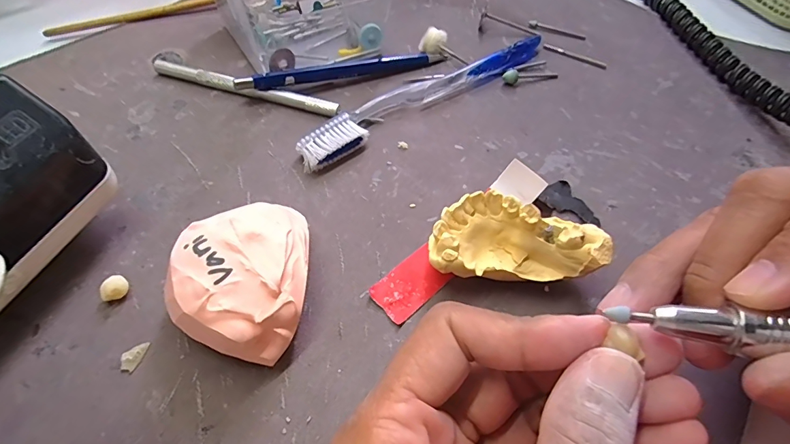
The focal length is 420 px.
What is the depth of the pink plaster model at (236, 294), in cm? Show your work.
Opposite edges: (260, 201), (260, 365)
Real span across the line of sight ~ 6.3 cm
Span in the image = 365 - 201 = 164 px
Distance = focal length * real span / span in the image = 420 * 6.3 / 164 = 16.1 cm
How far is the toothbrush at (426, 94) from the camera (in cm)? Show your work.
Opposite edges: (301, 157), (535, 35)
Real span across the line of sight ~ 16.0 cm
Span in the image = sqrt((535 - 301)**2 + (157 - 35)**2) = 264 px
Distance = focal length * real span / span in the image = 420 * 16.0 / 264 = 25.5 cm
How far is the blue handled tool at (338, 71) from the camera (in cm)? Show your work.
Opposite edges: (234, 86), (444, 58)
Real span across the line of sight ~ 12.9 cm
Span in the image = sqrt((444 - 234)**2 + (86 - 58)**2) = 212 px
Distance = focal length * real span / span in the image = 420 * 12.9 / 212 = 25.6 cm
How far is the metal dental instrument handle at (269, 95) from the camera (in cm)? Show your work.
Opposite edges: (152, 65), (338, 111)
Real span across the line of sight ~ 11.3 cm
Span in the image = sqrt((338 - 152)**2 + (111 - 65)**2) = 192 px
Distance = focal length * real span / span in the image = 420 * 11.3 / 192 = 24.7 cm
